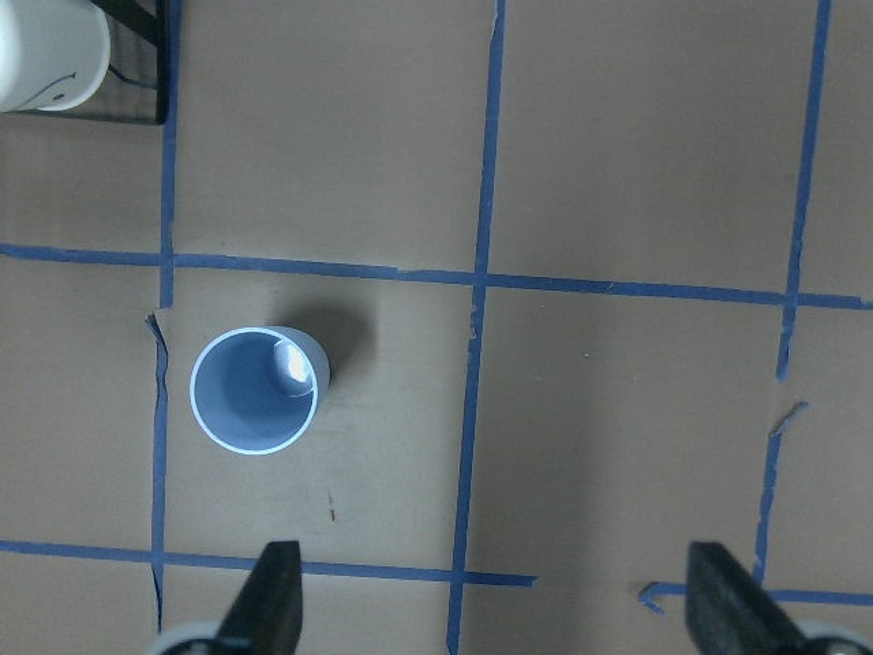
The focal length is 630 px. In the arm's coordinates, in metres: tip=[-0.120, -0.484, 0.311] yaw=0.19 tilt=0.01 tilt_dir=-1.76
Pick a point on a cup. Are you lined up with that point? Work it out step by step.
Cup: at (253, 388)
Spot straight below the gripper: (459, 355)
Gap right in the picture ≈ -0.148 m
Gap up in the picture ≈ -0.017 m
Picture right, in the arm's axes = (cos(yaw), sin(yaw)) = (cos(0.19), sin(0.19)) = (0.982, 0.189)
Picture up, in the arm's axes = (-sin(yaw), cos(yaw)) = (-0.189, 0.982)
Move = gap right · picture right + gap up · picture up = -0.148 · (0.982, 0.189) + (-0.017) · (-0.189, 0.982) = (-0.142, -0.045) m
New position = tip + move = (-0.120, -0.484) + (-0.142, -0.045) = (-0.262, -0.529) m
Distance to move = √((-0.142)² + (-0.045)²) = 0.149 m
Lined up (within 0.02 m)? 0.149 ≥ 0.02, so no
